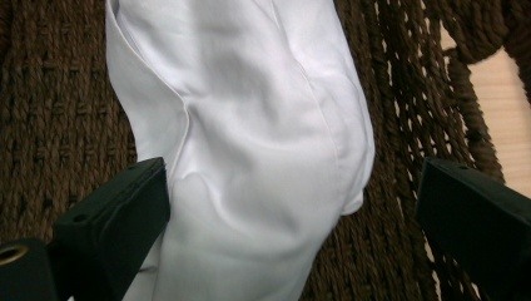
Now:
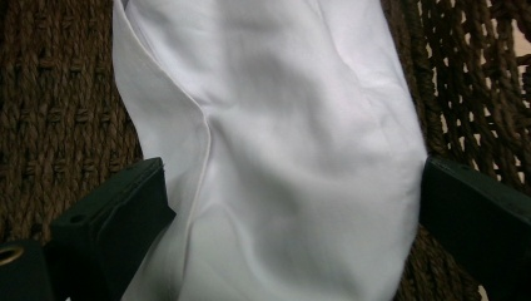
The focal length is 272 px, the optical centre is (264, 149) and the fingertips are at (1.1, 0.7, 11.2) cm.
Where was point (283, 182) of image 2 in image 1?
[243, 150]
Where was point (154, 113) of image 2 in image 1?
[143, 104]
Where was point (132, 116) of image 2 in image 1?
[124, 108]
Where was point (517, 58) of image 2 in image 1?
[443, 51]
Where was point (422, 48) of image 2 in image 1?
[379, 43]
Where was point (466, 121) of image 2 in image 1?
[411, 104]
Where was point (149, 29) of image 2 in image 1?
[137, 34]
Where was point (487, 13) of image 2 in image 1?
[421, 13]
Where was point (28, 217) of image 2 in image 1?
[40, 194]
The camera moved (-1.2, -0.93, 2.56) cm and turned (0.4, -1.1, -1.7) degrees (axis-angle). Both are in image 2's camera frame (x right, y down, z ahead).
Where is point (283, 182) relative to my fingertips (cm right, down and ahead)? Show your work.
In image 1: (243, 150)
Lens distortion: small
With the camera's turn undone = (243, 150) rotated by (-0.4, 1.1, 1.7) degrees = (248, 151)
Shift in x = 248 - 283 = -35 px
Pixels from centre = 248 - 264 = -16 px
Depth = (focal length × move right - pixels from centre × move ahead) / shift = (272 × (-1.2) - (-16) × 2.56) / (-35) = (-326.4 - (-40.96)) / (-35) = -285.44 / (-35) = 8.2 cm
Right of the camera = (x - centre x) × depth / focal length = (283 - 264) × 8.2 / 272 = 0.6 cm
Down from the camera = (y - centre y) × depth / focal length = (182 - 149) × 8.2 / 272 = 1.0 cm
Offset = (right, down, depth) - fingertips = (0.6, 1.0, 8.2) - (1.1, 0.7, 11.2) = (-0.5, 0.3, -3.0) cm
If I closed now, would that point be between the fingertips? maybe
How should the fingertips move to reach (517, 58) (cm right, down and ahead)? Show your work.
In image 1: (443, 51)
Lens distortion: small
With the camera's turn undone = (443, 51) rotated by (-0.4, 1.1, 1.7) degrees = (453, 57)
Shift in x = 453 - 517 = -64 px
Pixels from centre = 453 - 264 = 189 px
Depth = (focal length × move right - pixels from centre × move ahead) / shift = (272 × (-1.2) - 189 × 2.56) / (-64) = (-326.4 - 483.84) / (-64) = -810.24 / (-64) = 12.7 cm
Right of the camera = (x - centre x) × depth / focal length = (517 - 264) × 12.7 / 272 = 11.8 cm
Down from the camera = (y - centre y) × depth / focal length = (58 - 149) × 12.7 / 272 = -4.2 cm
Offset = (right, down, depth) - fingertips = (11.8, -4.2, 12.7) - (1.1, 0.7, 11.2) = (10.7, -4.9, 1.5) cm
If I closed now, would that point be between the fingertips? no
